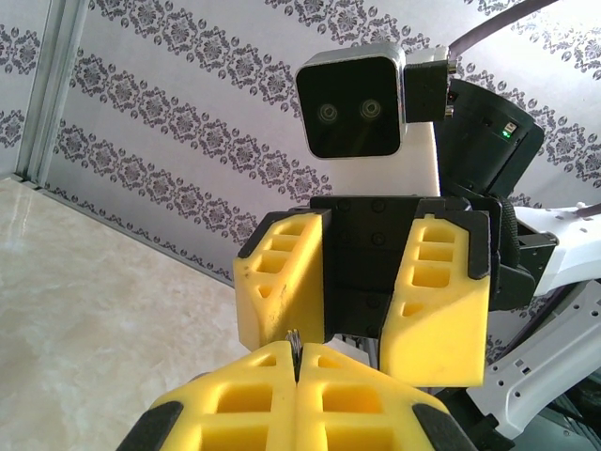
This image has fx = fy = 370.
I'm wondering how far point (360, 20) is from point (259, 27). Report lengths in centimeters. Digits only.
16.0

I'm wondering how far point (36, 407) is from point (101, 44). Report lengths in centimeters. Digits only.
56.3

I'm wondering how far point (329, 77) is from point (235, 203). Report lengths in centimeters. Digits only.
56.4

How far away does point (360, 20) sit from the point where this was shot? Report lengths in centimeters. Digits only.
57.4

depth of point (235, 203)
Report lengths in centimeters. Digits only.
70.1

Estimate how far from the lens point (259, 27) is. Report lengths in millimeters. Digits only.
591

